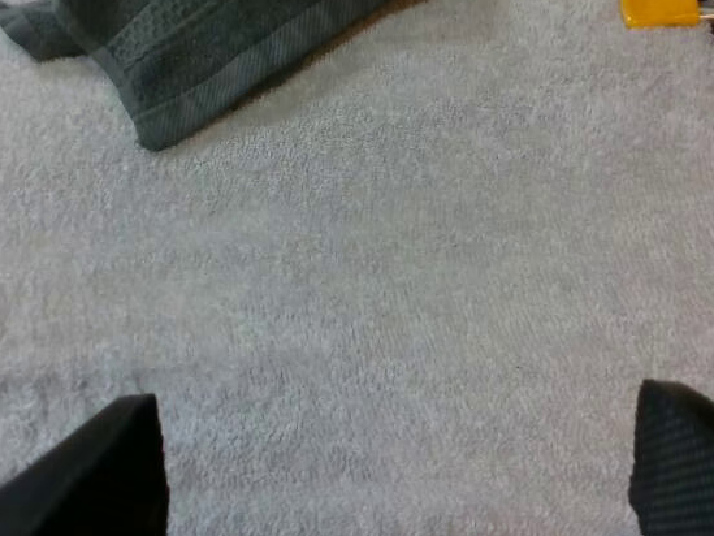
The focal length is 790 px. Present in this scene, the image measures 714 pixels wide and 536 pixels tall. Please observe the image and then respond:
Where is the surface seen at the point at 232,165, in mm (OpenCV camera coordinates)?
(-58, -48, 368)

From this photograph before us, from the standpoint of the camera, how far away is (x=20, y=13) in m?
0.429

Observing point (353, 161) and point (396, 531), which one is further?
point (353, 161)

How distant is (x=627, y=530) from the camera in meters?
0.254

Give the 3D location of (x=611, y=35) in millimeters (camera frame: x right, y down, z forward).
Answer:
(123, -112, 384)

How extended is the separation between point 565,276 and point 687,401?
215mm

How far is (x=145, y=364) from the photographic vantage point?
312 millimetres

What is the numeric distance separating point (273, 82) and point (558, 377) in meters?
0.207

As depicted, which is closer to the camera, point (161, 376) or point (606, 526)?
point (606, 526)

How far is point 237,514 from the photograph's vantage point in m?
0.273

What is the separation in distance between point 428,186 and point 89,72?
0.201 meters

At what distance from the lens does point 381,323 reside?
30.9cm

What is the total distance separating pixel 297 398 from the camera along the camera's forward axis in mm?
295

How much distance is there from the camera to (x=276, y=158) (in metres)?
0.367

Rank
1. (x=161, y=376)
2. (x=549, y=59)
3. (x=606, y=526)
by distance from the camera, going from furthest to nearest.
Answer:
(x=549, y=59)
(x=161, y=376)
(x=606, y=526)

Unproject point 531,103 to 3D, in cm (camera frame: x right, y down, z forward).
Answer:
(8.0, -7.6, 36.5)

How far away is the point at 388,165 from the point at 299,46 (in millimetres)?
86

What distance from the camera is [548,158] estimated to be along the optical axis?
345 mm

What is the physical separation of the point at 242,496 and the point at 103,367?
3.22 inches

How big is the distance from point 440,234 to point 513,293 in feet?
0.133

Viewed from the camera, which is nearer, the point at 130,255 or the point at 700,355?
the point at 700,355

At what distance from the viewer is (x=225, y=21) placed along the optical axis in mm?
394

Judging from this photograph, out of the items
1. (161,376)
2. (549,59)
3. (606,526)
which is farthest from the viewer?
(549,59)
